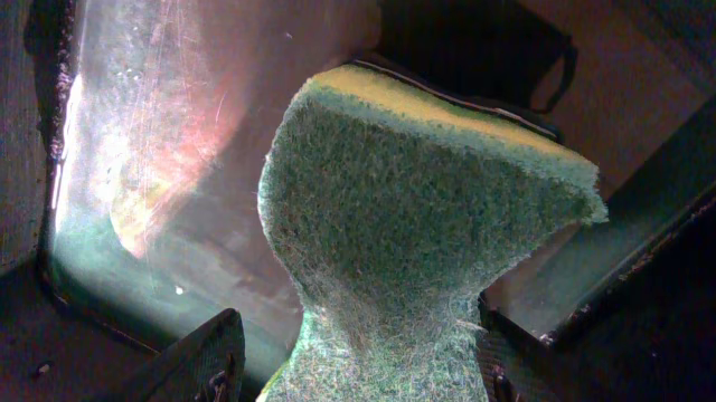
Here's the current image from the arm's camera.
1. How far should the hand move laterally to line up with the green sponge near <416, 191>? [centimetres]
1.1 cm to the right
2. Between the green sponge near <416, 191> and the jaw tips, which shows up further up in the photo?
the green sponge near <416, 191>
